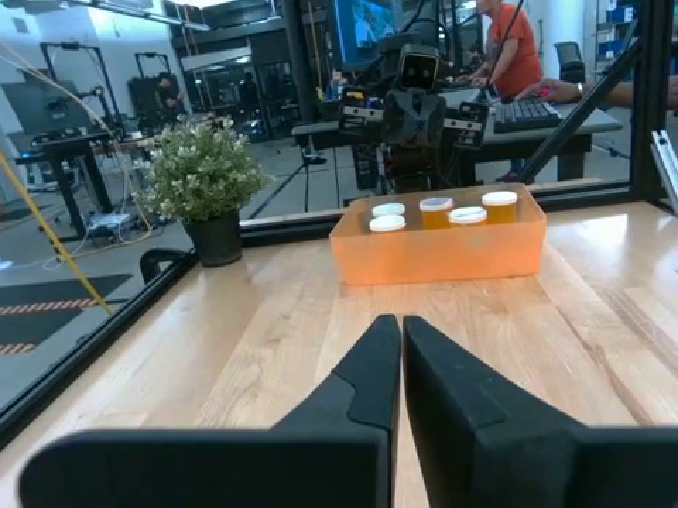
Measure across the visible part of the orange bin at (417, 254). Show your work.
Physical span ≈ 23.9 cm
Edges: (332, 246), (543, 226)
Apparent span = √((543 − 332)² + (246 − 226)²) = 212 px
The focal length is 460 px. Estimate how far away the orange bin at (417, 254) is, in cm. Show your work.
Distance = focal length × physical span ÷ apparent span = 460 × 23.9 ÷ 212 = 51.9 cm
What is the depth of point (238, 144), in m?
0.660
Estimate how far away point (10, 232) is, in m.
4.726
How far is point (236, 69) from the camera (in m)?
4.289
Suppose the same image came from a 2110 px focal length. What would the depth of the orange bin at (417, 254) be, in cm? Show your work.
Distance = focal length × physical span ÷ apparent span = 2110 × 23.9 ÷ 212 = 237.9 cm
